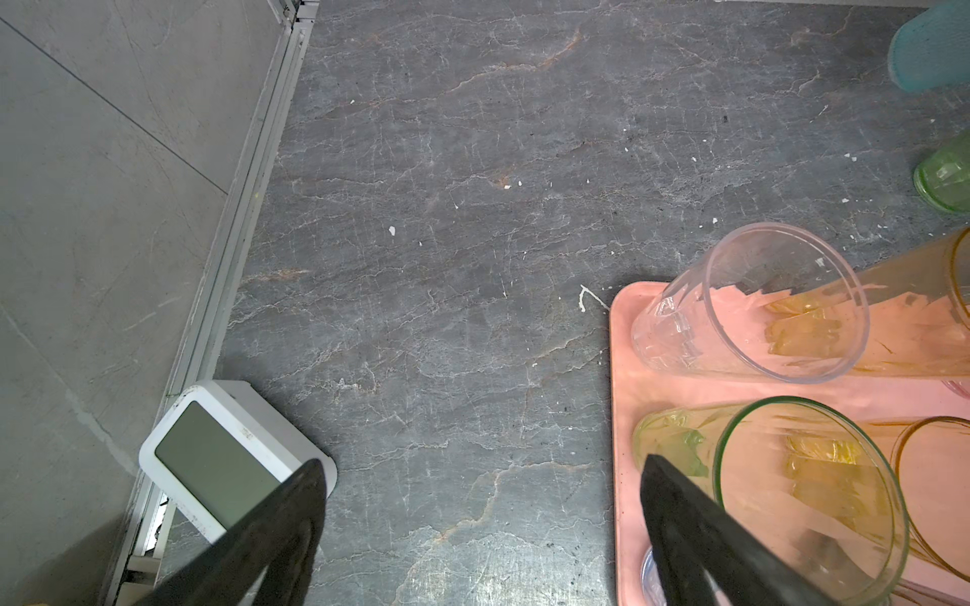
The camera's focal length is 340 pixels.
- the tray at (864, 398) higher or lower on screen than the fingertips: Higher.
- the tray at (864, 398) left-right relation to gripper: Right.
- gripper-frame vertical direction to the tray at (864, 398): Down.
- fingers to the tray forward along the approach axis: 0.158 m.
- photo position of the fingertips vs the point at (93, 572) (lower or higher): Higher.
